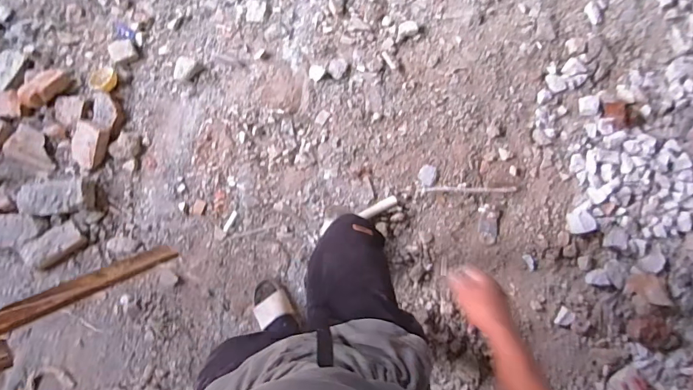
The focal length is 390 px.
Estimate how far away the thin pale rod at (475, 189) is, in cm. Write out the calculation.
Opposite edges: (421, 190), (517, 190)
Real size: about 34.8 cm
Size in pixels = 517 - 421 = 96 px
Depth = focal length * real size / size in pixels = 390 * 34.8 / 96 = 141.4 cm
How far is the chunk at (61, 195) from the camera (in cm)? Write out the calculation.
Opposite edges: (15, 201), (96, 194)
Real size: about 25.1 cm
Size in pixels = sqrt((96 - 15)^2 + (201 - 194)^2) = 81 px
Depth = focal length * real size / size in pixels = 390 * 25.1 / 81 = 120.9 cm
